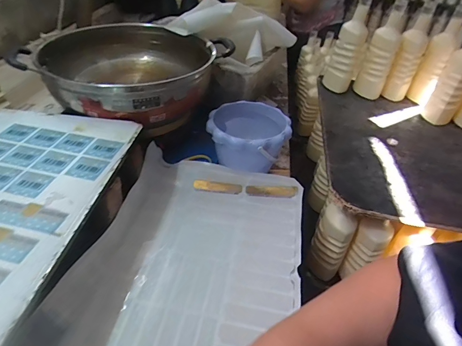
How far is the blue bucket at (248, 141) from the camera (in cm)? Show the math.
Endpoints: (206, 130), (292, 130)
Actual span ≈ 17.1 cm
Apparent span = 292 - 206 = 86 px
Focal length ≈ 330 px
Distance = focal length × actual span / apparent span = 330 × 17.1 / 86 = 65.6 cm
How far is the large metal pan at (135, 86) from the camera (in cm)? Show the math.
Endpoints: (11, 51), (207, 89)
Actual span ≈ 39.8 cm
Apparent span = √((207 - 11)² + (89 - 51)²) = 200 px
Distance = focal length × actual span / apparent span = 330 × 39.8 / 200 = 65.7 cm
